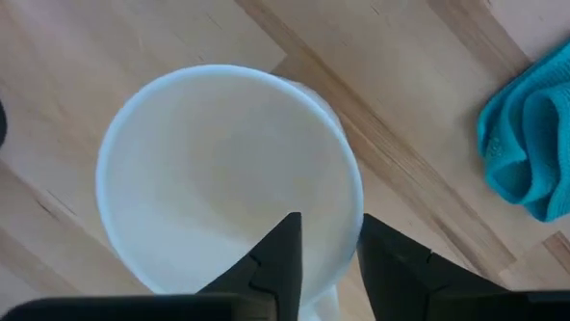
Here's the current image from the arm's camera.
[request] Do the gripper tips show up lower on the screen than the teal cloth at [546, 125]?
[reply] Yes.
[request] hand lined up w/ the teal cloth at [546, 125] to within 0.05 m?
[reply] No.
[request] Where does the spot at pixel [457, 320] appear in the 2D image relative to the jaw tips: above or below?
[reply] Below.
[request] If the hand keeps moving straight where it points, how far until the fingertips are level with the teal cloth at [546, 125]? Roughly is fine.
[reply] 5 cm.
